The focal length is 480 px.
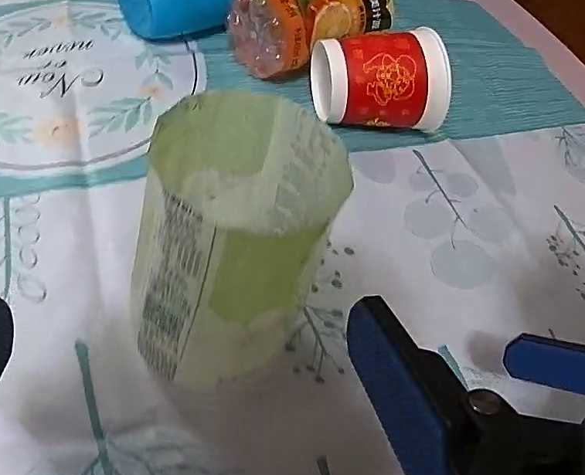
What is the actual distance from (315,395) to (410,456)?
0.379ft

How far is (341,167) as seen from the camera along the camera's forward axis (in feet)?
0.421

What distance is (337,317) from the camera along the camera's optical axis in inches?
8.82

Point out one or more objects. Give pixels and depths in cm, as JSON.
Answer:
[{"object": "green cup", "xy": [239, 238], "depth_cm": 11.0}, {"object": "worktop", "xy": [524, 238], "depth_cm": 28.8}]

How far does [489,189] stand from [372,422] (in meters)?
0.185

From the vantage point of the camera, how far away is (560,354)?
6.45 inches

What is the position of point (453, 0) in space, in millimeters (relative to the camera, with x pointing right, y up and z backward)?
(212, 275, -509)

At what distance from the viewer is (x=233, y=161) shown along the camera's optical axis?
121 millimetres

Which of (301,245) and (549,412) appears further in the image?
(549,412)

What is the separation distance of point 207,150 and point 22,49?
260 millimetres

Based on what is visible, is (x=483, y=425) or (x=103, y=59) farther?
(x=103, y=59)

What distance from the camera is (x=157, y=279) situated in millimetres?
135

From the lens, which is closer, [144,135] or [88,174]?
[88,174]

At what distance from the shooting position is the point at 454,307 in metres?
0.244

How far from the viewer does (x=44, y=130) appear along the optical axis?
9.63 inches

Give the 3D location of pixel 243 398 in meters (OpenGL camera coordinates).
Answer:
(-0.018, -0.067, -0.190)

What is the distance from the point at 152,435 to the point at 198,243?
100mm

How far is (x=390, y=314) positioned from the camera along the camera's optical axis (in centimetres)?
11.3
